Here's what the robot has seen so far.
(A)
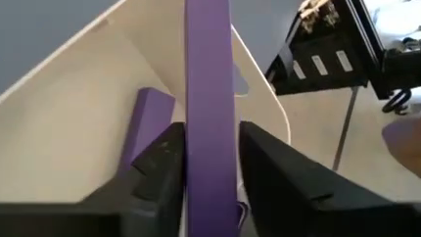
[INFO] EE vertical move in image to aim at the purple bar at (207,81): up
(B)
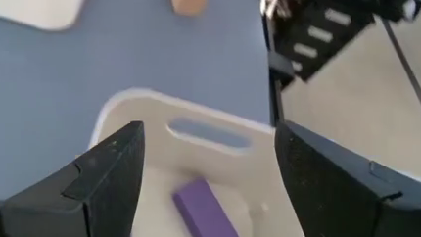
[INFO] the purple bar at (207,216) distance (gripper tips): 5 inches
